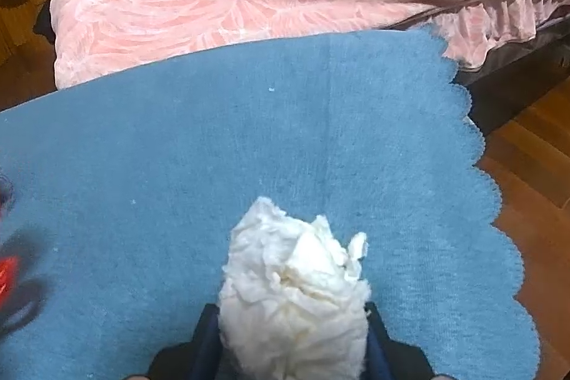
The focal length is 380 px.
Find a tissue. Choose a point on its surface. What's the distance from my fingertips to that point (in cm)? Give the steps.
Where the fingertips would meet: at (293, 327), depth ≈ 12.9 cm
Tissue: at (293, 324), depth ≈ 9.8 cm
Forward = object depth − fingertip depth = 9.8 − 12.9 = -3.1 cm
Right of the fingertips ≈ 0.0 cm
Down from the fingertips ≈ -1.0 cm
Distance = √(forward² + right² + down²) = √((-3.1)² + 0.0² + (-1.0)²) = 3.3 cm
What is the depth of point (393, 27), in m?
0.528
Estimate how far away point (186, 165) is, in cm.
20.0
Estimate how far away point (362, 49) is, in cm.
25.7
